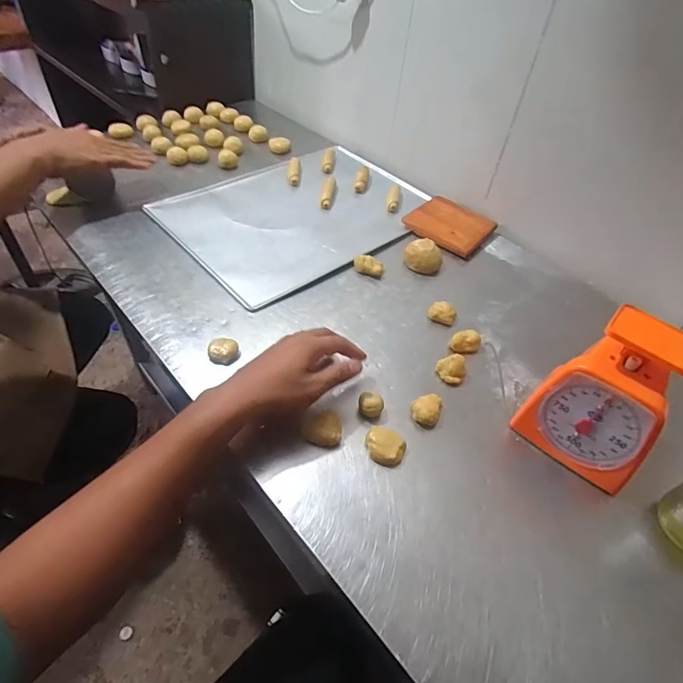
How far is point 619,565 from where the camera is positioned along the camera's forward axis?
0.40m

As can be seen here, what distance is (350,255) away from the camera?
27.59 inches

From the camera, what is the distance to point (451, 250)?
2.375 feet

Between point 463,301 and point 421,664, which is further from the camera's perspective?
point 463,301

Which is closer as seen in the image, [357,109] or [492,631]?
[492,631]

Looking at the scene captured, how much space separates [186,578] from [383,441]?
0.88 m

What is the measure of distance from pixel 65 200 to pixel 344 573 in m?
0.77

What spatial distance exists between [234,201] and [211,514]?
0.81 m

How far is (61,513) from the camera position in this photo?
1.136ft

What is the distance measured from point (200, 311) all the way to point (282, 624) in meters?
0.43

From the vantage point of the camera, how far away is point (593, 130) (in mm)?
670

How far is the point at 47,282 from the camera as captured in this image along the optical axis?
1652 millimetres

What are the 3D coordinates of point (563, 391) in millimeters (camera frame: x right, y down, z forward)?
(231, 52, 448)

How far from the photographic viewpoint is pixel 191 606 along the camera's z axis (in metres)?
1.02

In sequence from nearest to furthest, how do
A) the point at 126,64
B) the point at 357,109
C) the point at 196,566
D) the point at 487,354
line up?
the point at 487,354
the point at 357,109
the point at 196,566
the point at 126,64

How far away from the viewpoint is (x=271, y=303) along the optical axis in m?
0.61

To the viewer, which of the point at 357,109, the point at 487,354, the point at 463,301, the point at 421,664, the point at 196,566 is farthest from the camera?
the point at 196,566

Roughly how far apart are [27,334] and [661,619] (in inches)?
42.38

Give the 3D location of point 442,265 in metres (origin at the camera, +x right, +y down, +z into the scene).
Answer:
(0.165, -0.124, 0.704)

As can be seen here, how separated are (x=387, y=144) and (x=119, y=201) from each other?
21.23 inches

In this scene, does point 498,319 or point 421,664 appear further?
point 498,319

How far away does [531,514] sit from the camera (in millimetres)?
430

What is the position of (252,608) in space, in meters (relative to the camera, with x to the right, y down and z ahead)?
(-0.206, 0.621, 0.999)
